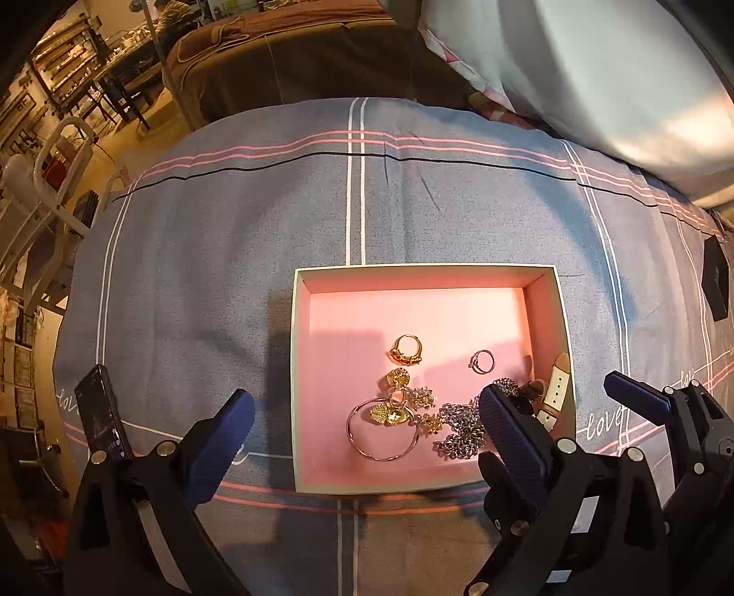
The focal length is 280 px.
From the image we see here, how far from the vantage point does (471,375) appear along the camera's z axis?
0.210 meters

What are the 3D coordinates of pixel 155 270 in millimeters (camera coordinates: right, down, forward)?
(-222, -40, 234)

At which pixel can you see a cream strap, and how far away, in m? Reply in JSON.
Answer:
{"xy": [554, 390], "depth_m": 0.152}

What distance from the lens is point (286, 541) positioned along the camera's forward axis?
0.168 meters

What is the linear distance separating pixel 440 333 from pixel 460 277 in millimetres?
48

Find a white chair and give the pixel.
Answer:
[60,174]

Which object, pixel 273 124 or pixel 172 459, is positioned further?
pixel 273 124

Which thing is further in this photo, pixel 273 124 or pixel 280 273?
pixel 273 124

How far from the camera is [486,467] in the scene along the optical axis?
10.4 cm

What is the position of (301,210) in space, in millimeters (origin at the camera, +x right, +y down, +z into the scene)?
(-61, -93, 249)

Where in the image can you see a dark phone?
(99,415)

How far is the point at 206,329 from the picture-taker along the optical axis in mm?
221

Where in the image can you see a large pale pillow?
(597, 60)

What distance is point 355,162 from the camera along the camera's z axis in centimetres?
26.1

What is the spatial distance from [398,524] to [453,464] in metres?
0.067

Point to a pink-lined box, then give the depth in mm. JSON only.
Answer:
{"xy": [431, 272], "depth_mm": 195}

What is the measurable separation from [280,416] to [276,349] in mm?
54

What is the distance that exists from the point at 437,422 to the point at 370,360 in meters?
0.072

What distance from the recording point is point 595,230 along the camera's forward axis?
24.8cm

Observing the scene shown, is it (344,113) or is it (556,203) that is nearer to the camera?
(556,203)

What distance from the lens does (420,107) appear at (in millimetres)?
292

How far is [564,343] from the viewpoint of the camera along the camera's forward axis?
0.172 metres

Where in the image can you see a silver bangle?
(350, 437)
